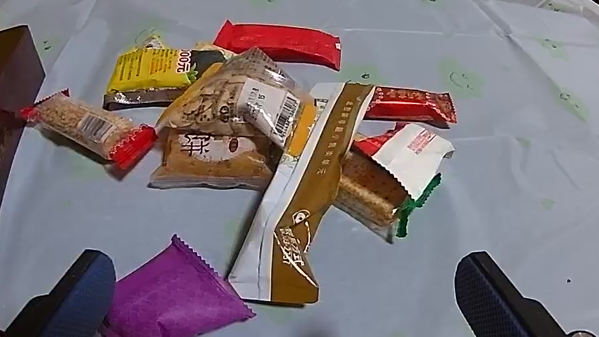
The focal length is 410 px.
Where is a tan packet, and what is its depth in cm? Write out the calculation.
Position in the image: (209, 160)
Edges: (212, 188), (213, 131)
Size in the image = √((213 − 212)² + (188 − 131)²) = 57 px
Physical size ≈ 3.4 cm
Distance from the camera = focal length × physical size / size in the image = 410 × 3.4 / 57 = 24.5 cm
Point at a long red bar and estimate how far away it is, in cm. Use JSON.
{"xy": [278, 44], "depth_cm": 35.5}
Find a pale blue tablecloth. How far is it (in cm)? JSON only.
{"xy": [554, 81], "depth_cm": 35.3}
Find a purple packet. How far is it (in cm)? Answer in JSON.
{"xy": [169, 306], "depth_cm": 15.2}
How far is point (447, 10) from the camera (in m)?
0.462
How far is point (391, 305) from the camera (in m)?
0.187
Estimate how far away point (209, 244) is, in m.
0.214
